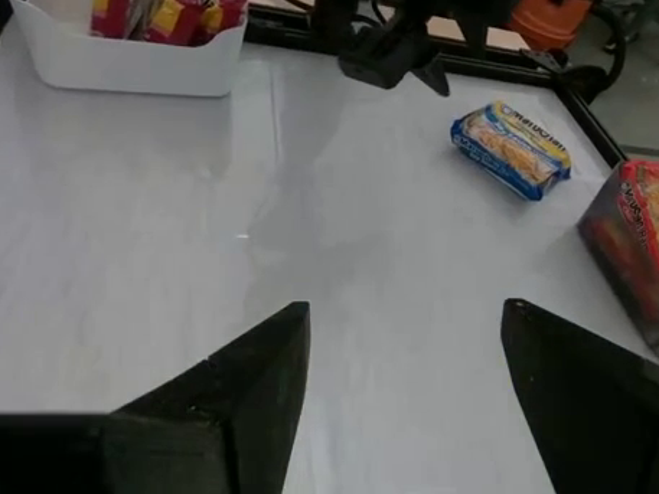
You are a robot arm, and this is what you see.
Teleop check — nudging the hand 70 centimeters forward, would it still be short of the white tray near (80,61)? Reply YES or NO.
NO

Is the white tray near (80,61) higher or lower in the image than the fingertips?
higher

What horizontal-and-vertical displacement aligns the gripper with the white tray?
26.2 centimeters left / 5.9 centimeters up

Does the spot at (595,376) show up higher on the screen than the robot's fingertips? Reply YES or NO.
NO

